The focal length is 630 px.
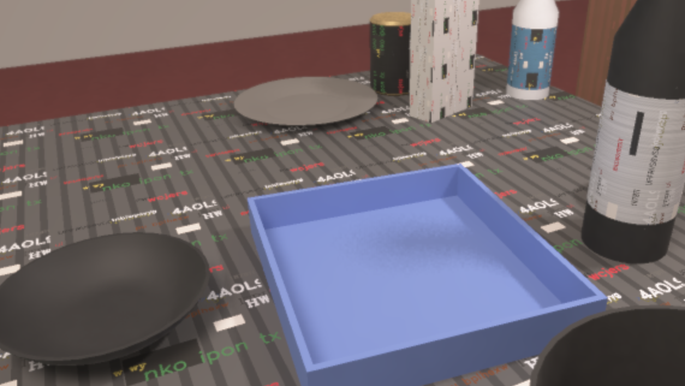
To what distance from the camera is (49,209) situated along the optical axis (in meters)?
0.663

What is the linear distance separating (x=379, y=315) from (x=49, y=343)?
242 mm

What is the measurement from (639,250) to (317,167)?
357 mm

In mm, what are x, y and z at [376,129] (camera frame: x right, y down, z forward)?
(46, -84, 828)

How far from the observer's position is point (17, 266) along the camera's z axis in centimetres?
57.1

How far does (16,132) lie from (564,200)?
69.9 centimetres

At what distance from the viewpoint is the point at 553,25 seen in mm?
866

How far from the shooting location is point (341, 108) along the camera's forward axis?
0.888m

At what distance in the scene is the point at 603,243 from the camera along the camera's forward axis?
0.541m

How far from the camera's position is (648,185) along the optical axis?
499 mm

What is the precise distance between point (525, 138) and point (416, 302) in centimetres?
37.0

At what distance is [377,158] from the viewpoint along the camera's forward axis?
0.747 m

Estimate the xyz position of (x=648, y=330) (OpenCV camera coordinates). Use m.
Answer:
(0.171, 0.076, 0.341)

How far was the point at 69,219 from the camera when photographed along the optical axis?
0.643 m

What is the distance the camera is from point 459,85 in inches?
33.70

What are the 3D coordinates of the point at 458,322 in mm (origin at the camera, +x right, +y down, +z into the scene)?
(88, 98, 472)
